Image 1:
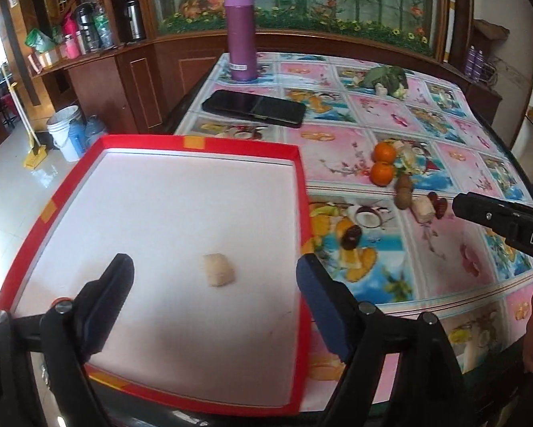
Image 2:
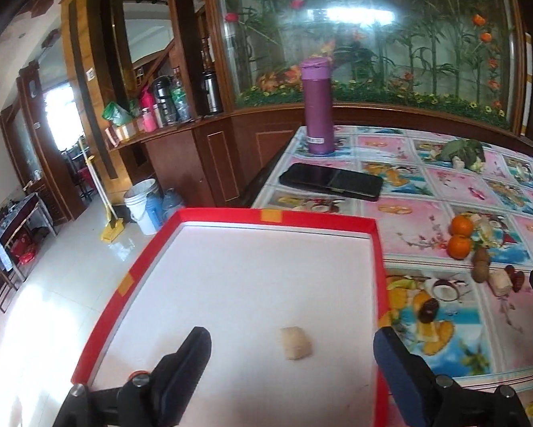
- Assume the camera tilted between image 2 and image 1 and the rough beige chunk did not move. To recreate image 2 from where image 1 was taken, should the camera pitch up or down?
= up
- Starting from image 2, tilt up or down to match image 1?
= down
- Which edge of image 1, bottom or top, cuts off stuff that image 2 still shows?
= top
